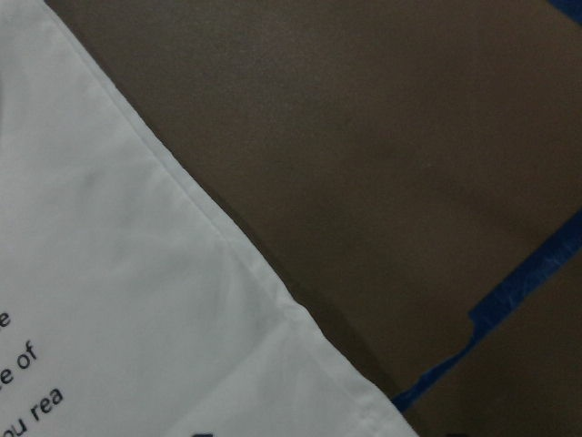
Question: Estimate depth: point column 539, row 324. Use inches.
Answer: Approximately 6.0 in.

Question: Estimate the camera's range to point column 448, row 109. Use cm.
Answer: Somewhere near 17.2 cm.

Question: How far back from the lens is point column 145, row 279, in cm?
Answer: About 18.4 cm.

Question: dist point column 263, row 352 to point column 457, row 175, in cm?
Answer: It's about 10.5 cm.

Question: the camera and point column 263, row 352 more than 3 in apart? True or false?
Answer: true

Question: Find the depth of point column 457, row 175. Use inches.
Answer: The depth is 6.6 in.

